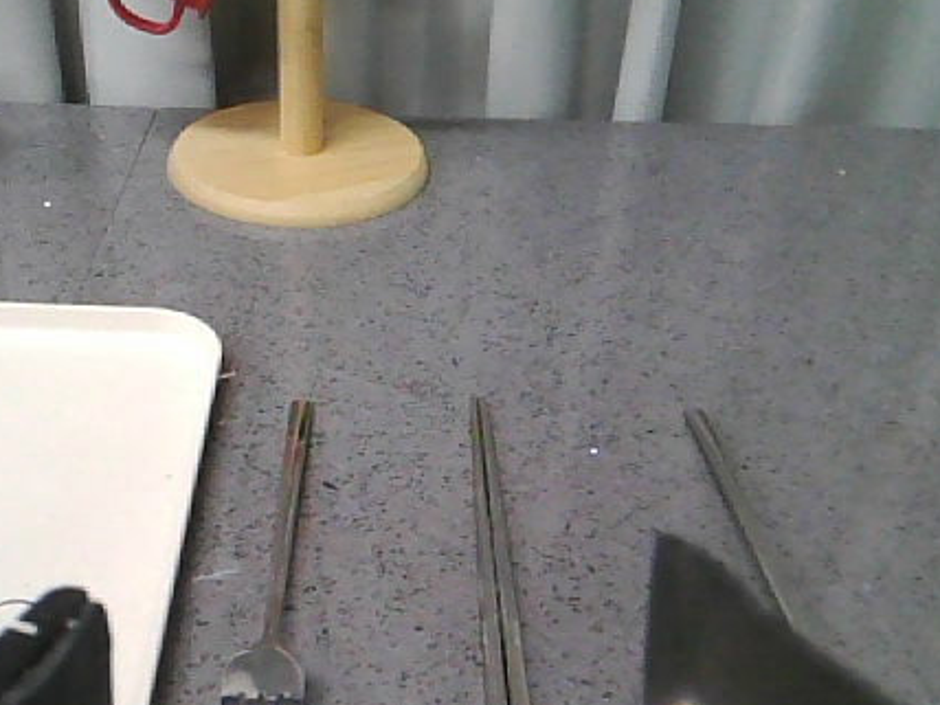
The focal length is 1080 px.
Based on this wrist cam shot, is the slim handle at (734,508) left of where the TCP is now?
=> no
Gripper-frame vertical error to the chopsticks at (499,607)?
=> down by 13.0 cm
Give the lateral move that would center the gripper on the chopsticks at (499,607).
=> right by 4.0 cm
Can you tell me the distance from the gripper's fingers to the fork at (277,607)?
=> 24.3 cm
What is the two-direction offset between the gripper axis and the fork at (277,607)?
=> left by 3.3 cm, down by 12.8 cm
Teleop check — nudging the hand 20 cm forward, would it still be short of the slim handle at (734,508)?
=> yes
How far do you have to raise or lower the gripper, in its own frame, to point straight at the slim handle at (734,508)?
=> down by 11.9 cm
